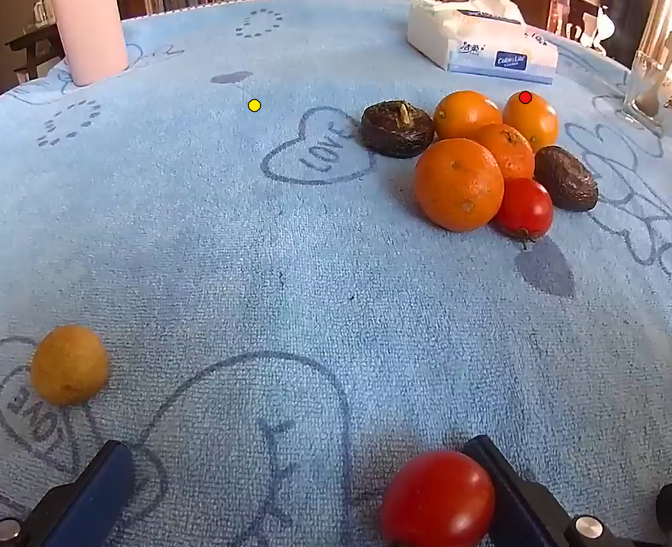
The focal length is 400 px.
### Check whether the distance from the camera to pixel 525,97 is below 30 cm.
Yep

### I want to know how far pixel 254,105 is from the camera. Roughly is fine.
About 24 cm

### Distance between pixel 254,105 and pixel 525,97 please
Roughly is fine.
About 17 cm

